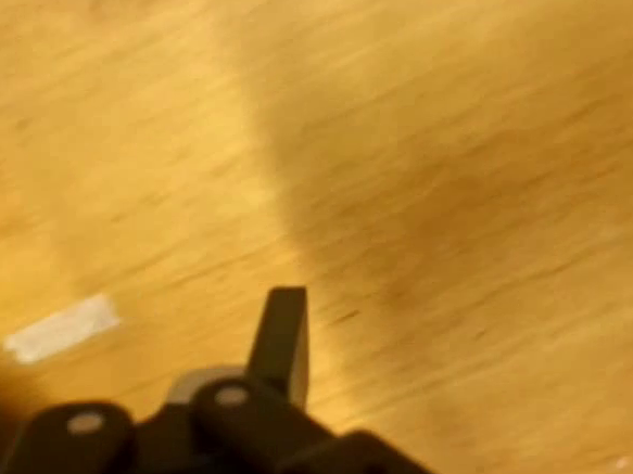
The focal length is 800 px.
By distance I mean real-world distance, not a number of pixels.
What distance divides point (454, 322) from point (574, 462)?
7.1 centimetres

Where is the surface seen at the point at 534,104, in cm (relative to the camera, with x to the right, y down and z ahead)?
(7.0, -4.2, 25.0)

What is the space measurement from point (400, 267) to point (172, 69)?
0.098 m

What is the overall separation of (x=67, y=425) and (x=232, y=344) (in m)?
0.178

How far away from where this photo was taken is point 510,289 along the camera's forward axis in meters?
0.267

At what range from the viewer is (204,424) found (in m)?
0.110

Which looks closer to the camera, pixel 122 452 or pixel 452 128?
pixel 122 452

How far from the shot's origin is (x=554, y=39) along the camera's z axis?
0.244 metres

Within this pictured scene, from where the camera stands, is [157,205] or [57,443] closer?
[57,443]

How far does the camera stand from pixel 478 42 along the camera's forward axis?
9.73 inches

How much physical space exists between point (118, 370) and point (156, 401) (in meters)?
0.018

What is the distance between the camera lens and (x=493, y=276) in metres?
0.267

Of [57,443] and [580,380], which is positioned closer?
[57,443]

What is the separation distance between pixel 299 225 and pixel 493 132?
2.79 inches

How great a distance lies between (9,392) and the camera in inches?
11.65

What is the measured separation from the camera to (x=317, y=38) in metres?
0.252

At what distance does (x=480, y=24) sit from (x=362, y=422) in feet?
0.472

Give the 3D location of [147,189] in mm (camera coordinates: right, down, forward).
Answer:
(-55, -16, 270)

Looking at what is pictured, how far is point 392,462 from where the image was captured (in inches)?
3.60

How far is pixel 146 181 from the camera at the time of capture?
269mm

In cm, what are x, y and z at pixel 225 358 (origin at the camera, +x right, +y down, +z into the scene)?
(-3.2, 4.3, 28.5)
